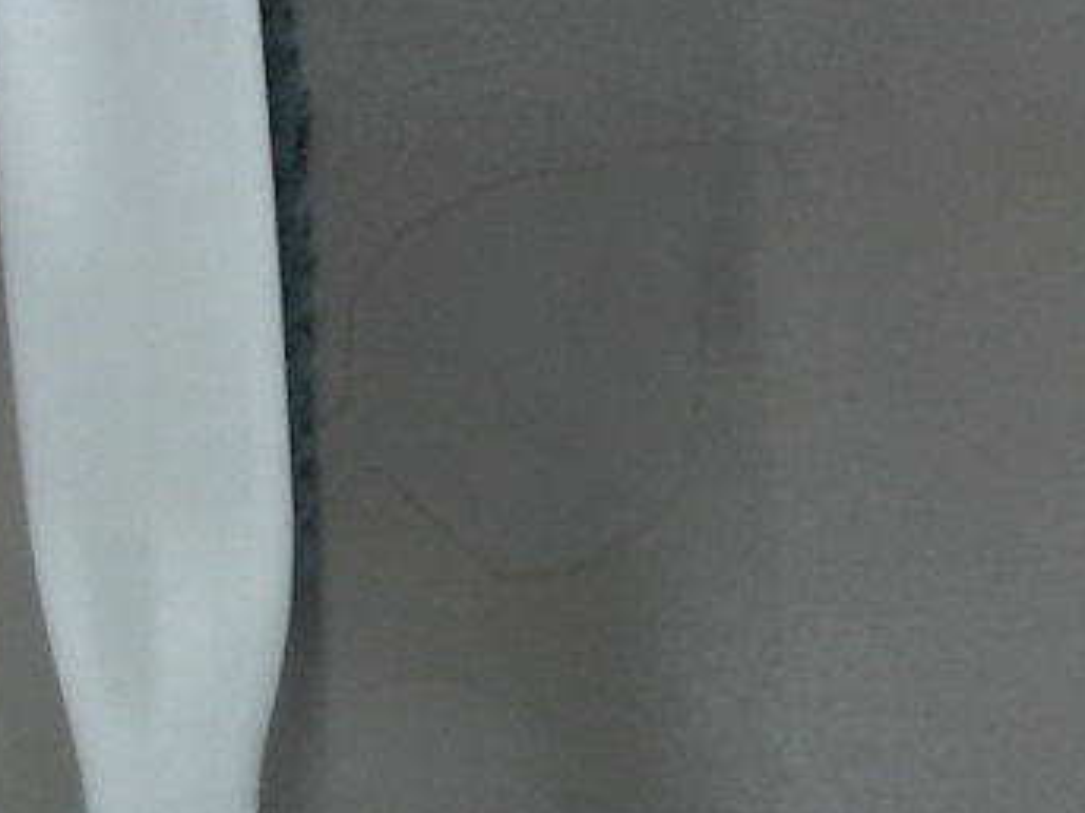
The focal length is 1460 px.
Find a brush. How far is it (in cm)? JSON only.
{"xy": [159, 346], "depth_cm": 23.8}
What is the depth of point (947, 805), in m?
0.255
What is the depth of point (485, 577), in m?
0.258
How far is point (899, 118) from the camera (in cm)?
24.9
